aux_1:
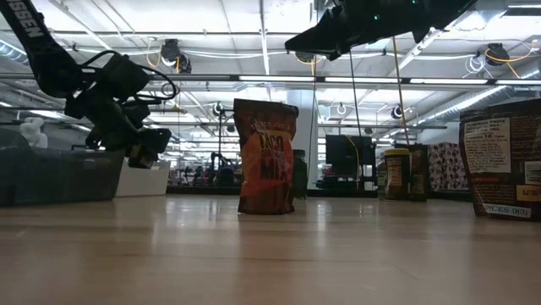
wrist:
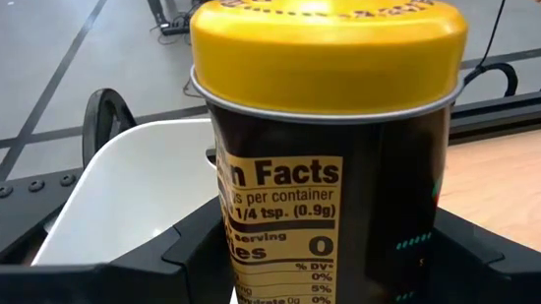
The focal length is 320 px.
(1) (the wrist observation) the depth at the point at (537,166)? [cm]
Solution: 20 cm
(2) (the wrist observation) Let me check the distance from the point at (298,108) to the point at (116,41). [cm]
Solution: 257 cm
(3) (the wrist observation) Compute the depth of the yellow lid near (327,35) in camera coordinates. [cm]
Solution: 5 cm
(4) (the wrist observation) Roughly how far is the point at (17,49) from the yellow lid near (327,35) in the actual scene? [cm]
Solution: 302 cm
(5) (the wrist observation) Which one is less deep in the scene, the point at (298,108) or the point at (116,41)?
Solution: The point at (298,108)
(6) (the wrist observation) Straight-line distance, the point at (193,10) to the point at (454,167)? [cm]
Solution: 248 cm
